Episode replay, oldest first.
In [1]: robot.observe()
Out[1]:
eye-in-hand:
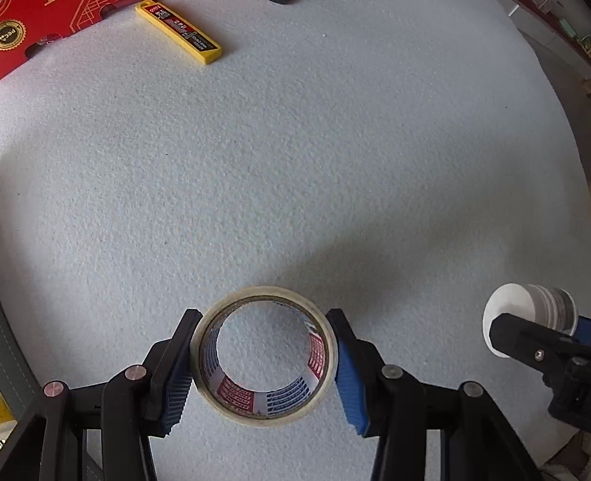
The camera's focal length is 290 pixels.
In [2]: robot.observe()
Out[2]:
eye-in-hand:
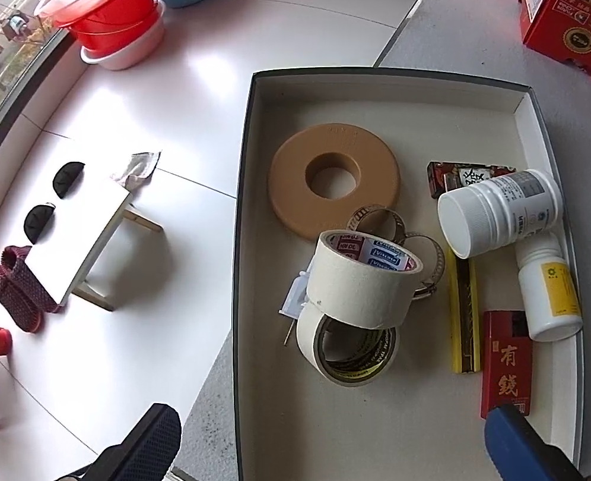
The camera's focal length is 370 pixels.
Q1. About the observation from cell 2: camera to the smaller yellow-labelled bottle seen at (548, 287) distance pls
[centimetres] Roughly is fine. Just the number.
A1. 17

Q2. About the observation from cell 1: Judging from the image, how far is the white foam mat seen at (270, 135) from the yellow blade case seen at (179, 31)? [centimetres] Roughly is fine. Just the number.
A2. 10

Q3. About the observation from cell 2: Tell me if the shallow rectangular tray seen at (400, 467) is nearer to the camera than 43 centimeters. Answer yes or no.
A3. Yes

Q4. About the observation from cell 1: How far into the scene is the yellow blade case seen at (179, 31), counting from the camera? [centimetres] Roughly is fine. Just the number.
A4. 14

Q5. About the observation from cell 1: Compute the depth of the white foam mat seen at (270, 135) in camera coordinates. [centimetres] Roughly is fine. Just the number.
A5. 15

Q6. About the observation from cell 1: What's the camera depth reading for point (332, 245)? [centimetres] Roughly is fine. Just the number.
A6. 15

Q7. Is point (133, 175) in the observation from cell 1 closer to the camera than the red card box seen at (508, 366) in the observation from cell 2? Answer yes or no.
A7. Yes

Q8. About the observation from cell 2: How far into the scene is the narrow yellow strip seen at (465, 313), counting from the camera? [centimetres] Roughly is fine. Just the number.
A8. 20

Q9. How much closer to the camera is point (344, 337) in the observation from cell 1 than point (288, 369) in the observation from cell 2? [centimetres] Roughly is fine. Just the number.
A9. 11

